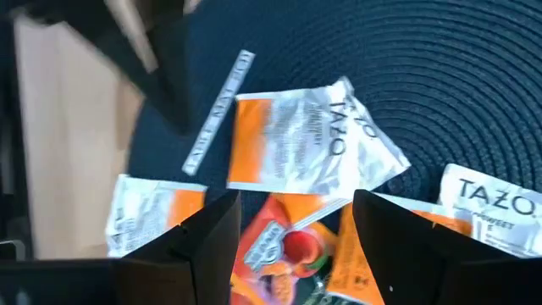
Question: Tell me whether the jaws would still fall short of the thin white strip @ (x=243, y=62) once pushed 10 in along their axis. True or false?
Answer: False

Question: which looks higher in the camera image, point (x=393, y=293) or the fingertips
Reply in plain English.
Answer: In the camera image, the fingertips appear higher than point (x=393, y=293).

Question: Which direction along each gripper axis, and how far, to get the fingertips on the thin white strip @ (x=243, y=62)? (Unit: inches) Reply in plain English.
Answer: Measured from the fingertips in the tool frame, the thin white strip @ (x=243, y=62) lies 1.3 in to the left, 1.9 in up and 4.4 in forward.

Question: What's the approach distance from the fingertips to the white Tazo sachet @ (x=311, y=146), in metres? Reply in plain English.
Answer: The axial distance from the jaws to the white Tazo sachet @ (x=311, y=146) is 0.062 m.

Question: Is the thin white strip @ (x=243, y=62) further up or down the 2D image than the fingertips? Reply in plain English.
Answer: The thin white strip @ (x=243, y=62) is further up in the 2D image.

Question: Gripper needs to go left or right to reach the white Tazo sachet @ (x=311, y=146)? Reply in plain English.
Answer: Compared with the jaws, the white Tazo sachet @ (x=311, y=146) is off to the right.

